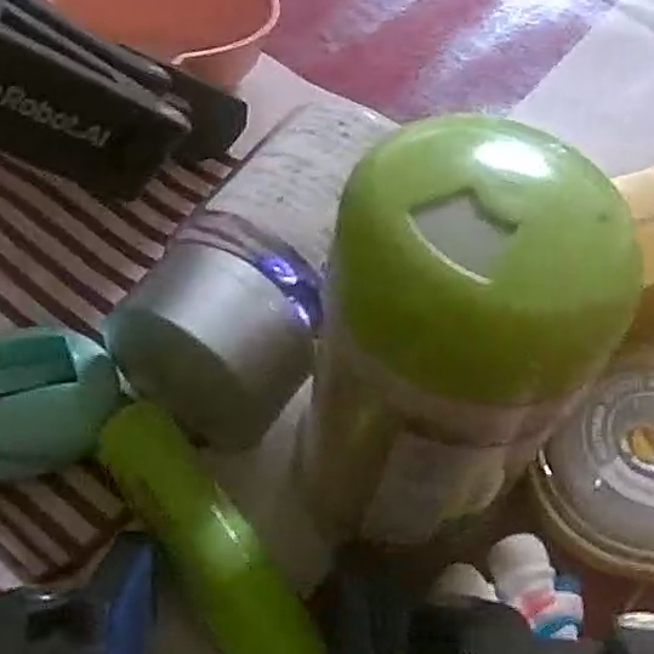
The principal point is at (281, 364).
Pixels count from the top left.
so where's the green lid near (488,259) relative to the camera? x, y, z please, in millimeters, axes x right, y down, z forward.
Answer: 30, -12, 109
